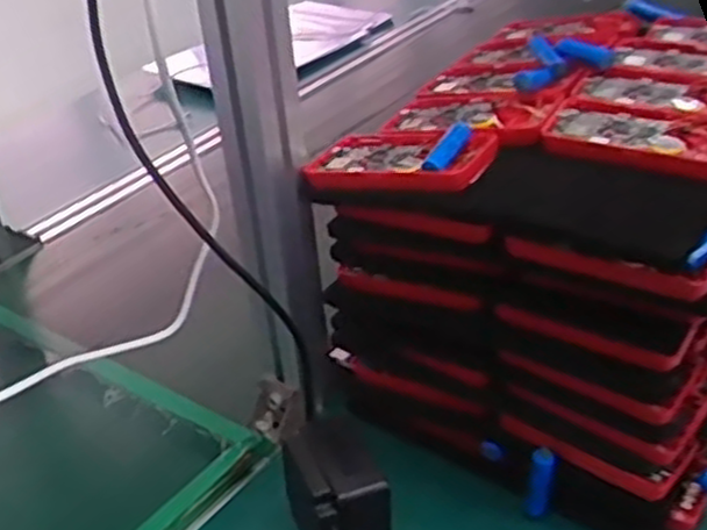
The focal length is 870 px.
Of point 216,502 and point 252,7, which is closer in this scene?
point 252,7

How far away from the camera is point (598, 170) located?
0.561 meters

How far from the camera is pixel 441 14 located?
1615mm

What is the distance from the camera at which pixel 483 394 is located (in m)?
0.615

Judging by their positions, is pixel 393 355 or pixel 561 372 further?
pixel 393 355

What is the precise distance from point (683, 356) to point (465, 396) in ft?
0.523

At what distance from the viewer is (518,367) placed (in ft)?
1.919

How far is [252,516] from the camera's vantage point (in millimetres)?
632

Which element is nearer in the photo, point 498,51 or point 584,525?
point 584,525

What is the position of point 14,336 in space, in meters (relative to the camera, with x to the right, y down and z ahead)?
(-0.320, 0.068, 0.815)

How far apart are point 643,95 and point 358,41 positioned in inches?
37.78

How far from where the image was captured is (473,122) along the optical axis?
23.83 inches

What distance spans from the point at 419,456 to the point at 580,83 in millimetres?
301

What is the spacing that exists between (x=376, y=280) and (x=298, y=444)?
129 millimetres

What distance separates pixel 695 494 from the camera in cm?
58.2

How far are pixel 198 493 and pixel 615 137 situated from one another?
14.76 inches

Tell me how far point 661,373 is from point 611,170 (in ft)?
0.427

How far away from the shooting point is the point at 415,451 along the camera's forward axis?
67.2 cm

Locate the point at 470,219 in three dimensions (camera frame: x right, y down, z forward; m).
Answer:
(0.072, -0.028, 0.540)

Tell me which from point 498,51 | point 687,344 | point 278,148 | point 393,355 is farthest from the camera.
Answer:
point 498,51

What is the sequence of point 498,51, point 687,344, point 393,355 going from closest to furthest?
point 687,344, point 393,355, point 498,51

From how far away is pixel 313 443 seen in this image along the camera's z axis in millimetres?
579

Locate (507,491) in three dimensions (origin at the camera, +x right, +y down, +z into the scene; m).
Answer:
(0.112, 0.164, 0.637)
